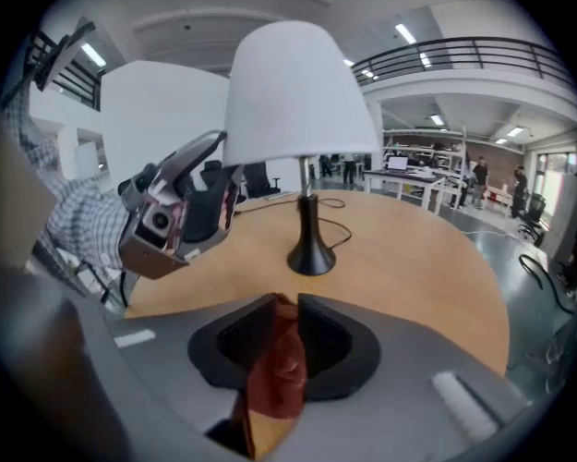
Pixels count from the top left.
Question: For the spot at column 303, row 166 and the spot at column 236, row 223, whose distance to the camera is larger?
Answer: spot at column 236, row 223

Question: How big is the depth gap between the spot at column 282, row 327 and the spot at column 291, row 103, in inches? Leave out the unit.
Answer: 1.5

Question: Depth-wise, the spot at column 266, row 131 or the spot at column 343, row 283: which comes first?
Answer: spot at column 266, row 131

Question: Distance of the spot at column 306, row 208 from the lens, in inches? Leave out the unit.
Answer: 8.4

